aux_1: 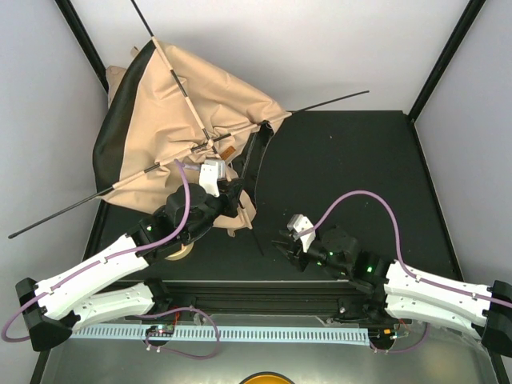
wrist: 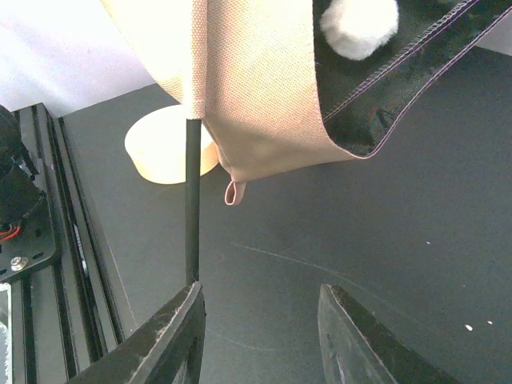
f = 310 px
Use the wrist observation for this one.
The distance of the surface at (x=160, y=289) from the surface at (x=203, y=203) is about 11.1 centimetres.
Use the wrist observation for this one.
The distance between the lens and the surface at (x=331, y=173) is 37.8 centimetres.
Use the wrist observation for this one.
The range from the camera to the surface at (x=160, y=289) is 29.1 centimetres.
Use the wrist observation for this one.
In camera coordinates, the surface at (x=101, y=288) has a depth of 30.3 centimetres.
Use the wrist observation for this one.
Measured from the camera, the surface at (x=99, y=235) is 34.8 centimetres away.
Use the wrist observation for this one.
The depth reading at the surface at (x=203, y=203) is 36.4 centimetres.
